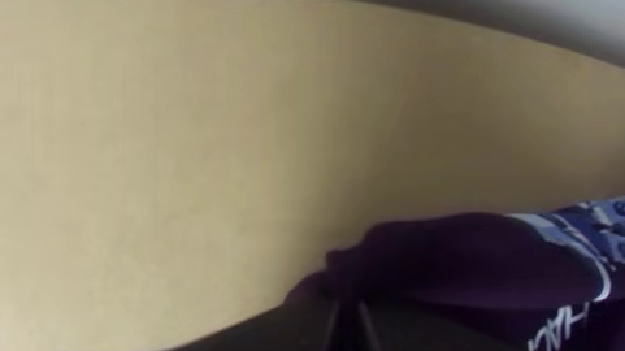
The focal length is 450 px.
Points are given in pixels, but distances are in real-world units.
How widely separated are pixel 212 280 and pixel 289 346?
132mm

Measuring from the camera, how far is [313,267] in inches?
8.07

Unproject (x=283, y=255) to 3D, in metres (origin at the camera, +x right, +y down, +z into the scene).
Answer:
(-0.013, 0.036, 0.201)

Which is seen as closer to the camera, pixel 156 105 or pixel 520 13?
pixel 156 105

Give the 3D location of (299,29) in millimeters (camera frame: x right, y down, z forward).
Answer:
(-8, -79, 233)

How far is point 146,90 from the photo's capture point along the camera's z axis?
0.635ft

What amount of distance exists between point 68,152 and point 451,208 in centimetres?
19.9

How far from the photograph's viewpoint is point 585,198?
299mm

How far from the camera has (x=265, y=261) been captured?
0.197 metres

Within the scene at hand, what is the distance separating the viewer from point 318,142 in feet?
0.727

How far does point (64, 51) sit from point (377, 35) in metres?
0.172

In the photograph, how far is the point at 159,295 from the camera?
0.176 metres

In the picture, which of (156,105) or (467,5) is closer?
(156,105)

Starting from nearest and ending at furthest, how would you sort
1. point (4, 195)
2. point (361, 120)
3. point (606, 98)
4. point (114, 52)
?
point (4, 195) → point (114, 52) → point (361, 120) → point (606, 98)

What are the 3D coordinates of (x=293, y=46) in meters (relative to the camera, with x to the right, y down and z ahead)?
(-0.011, -0.068, 0.229)

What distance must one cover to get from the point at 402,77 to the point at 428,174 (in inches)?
2.32

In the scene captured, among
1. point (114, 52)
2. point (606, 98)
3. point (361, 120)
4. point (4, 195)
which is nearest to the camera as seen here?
point (4, 195)

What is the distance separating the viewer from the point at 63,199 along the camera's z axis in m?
0.169

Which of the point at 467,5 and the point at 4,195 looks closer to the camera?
the point at 4,195

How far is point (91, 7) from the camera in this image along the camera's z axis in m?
0.191

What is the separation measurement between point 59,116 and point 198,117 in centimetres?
6.5

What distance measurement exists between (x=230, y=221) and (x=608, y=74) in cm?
38.9

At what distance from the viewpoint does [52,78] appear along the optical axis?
17.7cm
